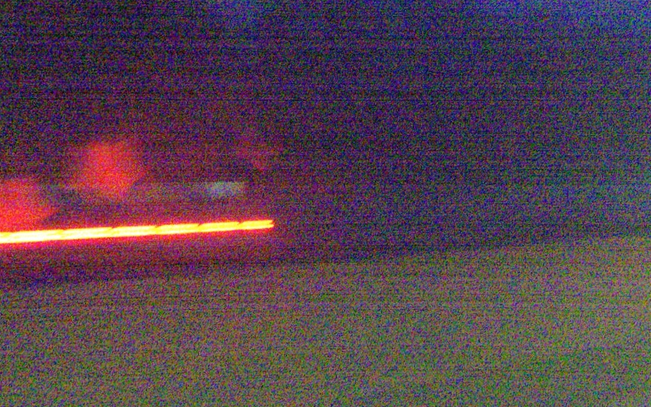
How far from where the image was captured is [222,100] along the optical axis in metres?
34.6

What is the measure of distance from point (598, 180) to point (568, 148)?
3.72 metres

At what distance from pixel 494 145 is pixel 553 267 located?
40.0 metres

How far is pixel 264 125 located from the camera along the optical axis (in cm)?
3721

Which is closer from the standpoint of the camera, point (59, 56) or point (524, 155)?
point (59, 56)

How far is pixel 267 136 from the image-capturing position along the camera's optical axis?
1477 inches

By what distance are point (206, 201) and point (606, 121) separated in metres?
30.4

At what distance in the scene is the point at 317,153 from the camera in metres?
37.3

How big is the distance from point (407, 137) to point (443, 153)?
108 inches

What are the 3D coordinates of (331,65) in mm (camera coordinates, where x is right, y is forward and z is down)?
(482, 48972, -10068)

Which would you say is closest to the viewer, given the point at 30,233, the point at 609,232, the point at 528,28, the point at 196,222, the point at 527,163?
the point at 609,232

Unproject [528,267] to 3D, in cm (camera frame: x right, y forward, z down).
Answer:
(112, 348, 34)

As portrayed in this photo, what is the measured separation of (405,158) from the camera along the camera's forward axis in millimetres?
39056

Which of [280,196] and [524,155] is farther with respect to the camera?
[524,155]

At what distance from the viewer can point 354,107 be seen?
39200 mm

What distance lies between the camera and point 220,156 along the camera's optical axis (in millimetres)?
34634

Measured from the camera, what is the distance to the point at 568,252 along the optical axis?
363cm

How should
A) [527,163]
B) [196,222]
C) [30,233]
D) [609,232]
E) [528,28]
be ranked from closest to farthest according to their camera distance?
[609,232], [30,233], [196,222], [527,163], [528,28]

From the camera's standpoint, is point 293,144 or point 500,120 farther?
point 500,120

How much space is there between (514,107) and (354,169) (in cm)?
1406

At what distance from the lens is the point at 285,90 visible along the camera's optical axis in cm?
3667

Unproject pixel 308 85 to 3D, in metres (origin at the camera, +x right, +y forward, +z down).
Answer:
(-0.96, 37.73, -6.64)

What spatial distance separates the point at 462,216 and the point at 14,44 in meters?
45.1
